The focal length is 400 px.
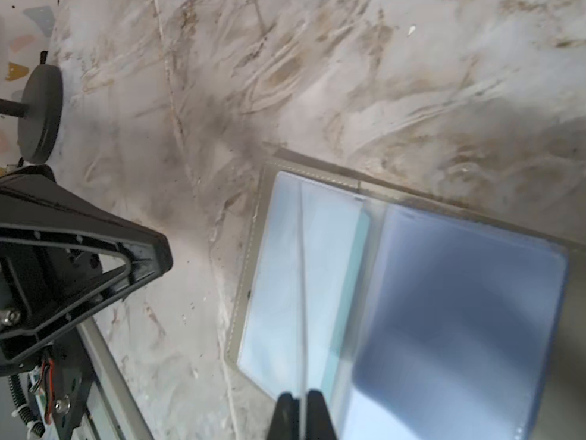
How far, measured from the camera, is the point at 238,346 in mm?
216

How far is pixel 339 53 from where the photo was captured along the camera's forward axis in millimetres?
182

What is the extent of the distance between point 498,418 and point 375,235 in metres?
0.067

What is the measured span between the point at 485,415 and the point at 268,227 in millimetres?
113

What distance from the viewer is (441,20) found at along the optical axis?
14.8 cm

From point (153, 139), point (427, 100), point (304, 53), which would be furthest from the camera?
point (153, 139)

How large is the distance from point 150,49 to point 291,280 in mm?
227

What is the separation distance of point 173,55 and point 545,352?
0.906 ft

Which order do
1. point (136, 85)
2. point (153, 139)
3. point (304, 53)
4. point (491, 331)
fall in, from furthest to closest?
1. point (136, 85)
2. point (153, 139)
3. point (304, 53)
4. point (491, 331)

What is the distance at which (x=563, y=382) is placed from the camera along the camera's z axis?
0.117 meters

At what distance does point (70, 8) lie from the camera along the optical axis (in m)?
0.459

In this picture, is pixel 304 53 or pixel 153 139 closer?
pixel 304 53

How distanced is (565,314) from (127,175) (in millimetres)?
303

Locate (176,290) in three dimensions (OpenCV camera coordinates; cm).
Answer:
(-7.5, 4.2, 26.5)

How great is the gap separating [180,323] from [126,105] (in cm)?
18.4

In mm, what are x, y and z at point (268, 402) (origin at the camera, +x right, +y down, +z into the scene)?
(-12, 83, 204)

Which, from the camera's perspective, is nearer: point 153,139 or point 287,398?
point 287,398

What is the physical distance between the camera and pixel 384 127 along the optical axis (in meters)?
0.165

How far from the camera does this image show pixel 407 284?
0.477 feet

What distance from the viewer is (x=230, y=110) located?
237 millimetres

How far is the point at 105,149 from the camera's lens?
14.14 inches

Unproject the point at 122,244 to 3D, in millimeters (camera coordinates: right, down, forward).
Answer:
(-68, 9, 163)

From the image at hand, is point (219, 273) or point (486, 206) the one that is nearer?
point (486, 206)
